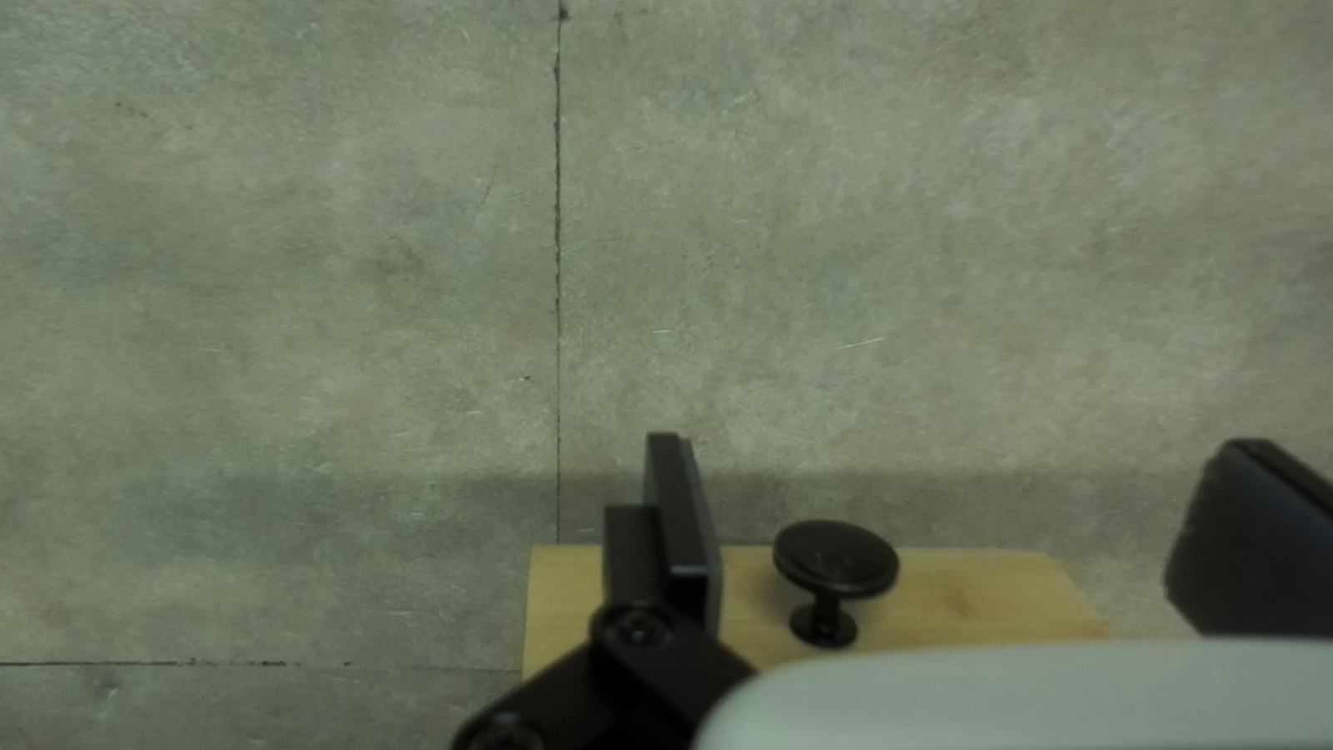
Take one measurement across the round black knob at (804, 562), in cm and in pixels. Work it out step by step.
True size ~ 2.4 cm
Endpoints: (774, 540), (855, 599)
Size in pixels = sqrt((855 - 774)**2 + (599 - 540)**2) = 100 px
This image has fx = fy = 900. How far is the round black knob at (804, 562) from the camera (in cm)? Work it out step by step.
Distance from the camera = focal length * true size / size in pixels = 900 * 2.4 / 100 = 21.6 cm
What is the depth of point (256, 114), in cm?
29.4
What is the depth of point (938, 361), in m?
0.333
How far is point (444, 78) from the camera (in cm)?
28.8
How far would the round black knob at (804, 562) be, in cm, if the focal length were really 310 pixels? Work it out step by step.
Distance from the camera = focal length * true size / size in pixels = 310 * 2.4 / 100 = 7.4 cm
